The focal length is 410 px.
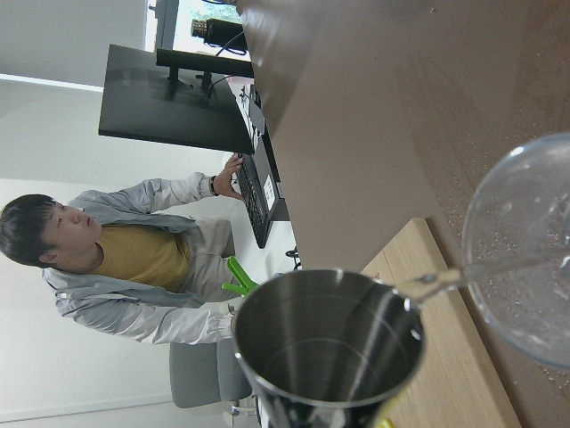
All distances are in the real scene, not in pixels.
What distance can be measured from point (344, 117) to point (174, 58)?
55.8 centimetres

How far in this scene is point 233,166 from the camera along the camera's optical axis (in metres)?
1.41

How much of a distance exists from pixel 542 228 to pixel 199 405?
2302mm

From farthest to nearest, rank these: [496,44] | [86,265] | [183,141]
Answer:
[86,265] > [183,141] > [496,44]

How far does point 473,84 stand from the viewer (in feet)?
1.26

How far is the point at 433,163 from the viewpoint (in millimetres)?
431

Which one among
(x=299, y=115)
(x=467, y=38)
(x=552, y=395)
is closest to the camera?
(x=552, y=395)

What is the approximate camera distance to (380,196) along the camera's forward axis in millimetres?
516

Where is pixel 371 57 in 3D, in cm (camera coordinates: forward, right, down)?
(54.4, 11.3, -20.9)

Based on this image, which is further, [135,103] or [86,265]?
[86,265]

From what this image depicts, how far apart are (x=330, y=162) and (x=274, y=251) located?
1.730ft

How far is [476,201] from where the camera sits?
5.34 inches

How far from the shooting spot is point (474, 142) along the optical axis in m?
0.38

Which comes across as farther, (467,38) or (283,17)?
(283,17)

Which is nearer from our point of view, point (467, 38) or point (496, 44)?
point (496, 44)

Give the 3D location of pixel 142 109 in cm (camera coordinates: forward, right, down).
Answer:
(88.0, -30.3, -22.8)

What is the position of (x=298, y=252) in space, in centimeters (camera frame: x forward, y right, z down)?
(74.2, 2.4, 6.5)

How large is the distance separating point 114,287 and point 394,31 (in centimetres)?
122.4

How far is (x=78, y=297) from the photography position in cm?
131.6

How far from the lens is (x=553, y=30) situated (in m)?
0.31

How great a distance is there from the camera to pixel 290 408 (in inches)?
6.48

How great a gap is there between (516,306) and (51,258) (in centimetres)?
133.5

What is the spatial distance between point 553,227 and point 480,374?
0.25 m
